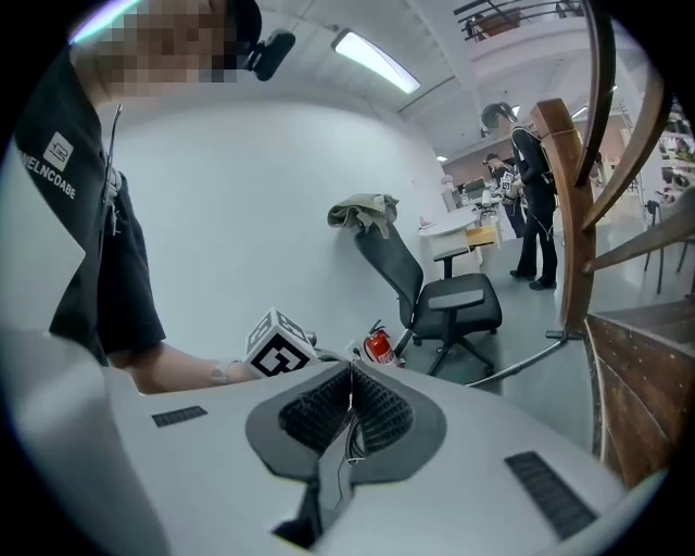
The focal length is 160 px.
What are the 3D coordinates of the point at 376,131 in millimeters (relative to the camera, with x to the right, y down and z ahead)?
(299, -1713, 1522)

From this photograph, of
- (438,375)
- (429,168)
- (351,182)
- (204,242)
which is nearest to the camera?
(204,242)

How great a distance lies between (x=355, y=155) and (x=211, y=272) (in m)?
1.408

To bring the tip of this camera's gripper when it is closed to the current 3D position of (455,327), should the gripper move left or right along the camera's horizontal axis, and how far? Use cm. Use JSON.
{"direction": "right", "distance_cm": 51.1}

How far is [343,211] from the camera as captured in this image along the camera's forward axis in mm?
798

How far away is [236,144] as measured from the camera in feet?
2.211

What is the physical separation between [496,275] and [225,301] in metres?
2.471

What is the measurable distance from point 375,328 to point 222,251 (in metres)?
0.993

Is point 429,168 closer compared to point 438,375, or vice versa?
point 438,375

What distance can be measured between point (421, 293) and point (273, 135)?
4.960 ft

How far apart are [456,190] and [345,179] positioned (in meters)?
2.838

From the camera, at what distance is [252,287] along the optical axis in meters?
0.725

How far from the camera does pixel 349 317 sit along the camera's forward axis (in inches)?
41.26

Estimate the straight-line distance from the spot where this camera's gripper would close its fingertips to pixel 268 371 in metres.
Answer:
0.146

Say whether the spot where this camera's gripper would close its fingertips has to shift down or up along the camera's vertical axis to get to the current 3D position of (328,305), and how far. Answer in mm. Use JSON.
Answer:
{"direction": "down", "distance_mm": 110}

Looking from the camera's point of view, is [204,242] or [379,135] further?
[379,135]

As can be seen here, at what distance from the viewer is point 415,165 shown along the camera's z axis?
78.47 inches

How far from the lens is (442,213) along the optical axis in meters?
2.355

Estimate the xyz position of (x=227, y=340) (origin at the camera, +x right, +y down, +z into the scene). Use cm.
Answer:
(-57.0, 28.7, 62.8)

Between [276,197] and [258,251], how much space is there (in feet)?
1.096

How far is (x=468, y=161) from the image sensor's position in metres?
3.735

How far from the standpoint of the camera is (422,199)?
1.940m

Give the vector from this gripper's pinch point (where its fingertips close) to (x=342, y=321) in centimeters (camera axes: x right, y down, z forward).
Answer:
(-4.4, 22.3, 91.0)

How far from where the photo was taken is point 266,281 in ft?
2.524

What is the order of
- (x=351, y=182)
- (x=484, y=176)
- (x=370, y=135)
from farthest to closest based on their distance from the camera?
(x=484, y=176) > (x=370, y=135) > (x=351, y=182)

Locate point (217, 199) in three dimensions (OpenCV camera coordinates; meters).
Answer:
(-0.659, -0.394, 0.634)

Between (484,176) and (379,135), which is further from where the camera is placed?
(484,176)
